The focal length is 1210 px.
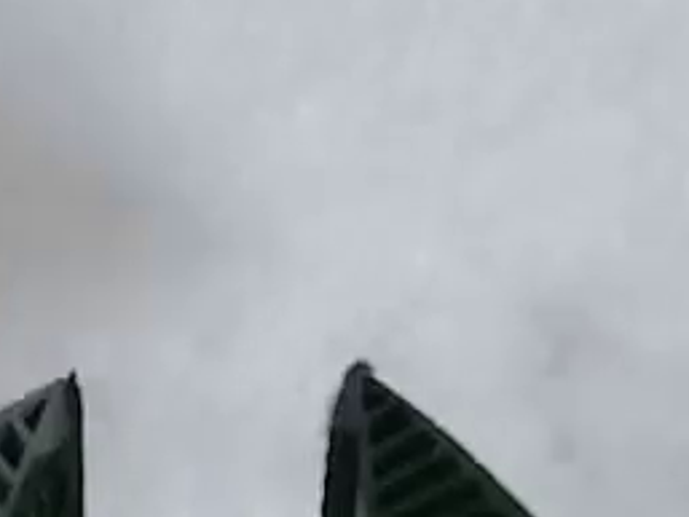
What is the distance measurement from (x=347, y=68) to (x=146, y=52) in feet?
0.09

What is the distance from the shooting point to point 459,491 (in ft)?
0.36

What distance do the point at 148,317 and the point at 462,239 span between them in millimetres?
43

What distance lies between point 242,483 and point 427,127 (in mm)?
53

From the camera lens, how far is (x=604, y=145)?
0.17 meters

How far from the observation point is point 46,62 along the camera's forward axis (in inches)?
6.31

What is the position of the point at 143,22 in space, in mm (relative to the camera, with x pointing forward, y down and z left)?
(161, -32, 27)

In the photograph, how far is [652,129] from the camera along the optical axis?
16.6 centimetres

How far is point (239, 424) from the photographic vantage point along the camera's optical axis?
0.16m

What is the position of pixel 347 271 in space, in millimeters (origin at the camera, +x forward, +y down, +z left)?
(163, 2, 0)

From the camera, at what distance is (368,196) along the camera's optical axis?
0.536 ft

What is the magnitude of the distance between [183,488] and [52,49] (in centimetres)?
6.2

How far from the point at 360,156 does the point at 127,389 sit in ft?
0.14

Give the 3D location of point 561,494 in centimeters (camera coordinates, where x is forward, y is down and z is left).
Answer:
(16.5, 3.0, -2.8)

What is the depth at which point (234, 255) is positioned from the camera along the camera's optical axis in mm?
162

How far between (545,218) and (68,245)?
6.3cm

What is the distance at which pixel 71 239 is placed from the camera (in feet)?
0.53

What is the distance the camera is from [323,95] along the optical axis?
0.16m
